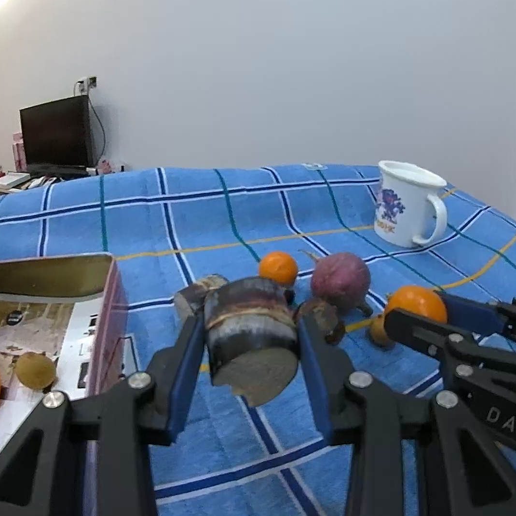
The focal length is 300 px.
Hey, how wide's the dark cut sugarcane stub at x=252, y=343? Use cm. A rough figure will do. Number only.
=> 3
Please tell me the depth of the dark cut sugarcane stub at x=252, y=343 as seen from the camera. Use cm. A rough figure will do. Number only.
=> 10
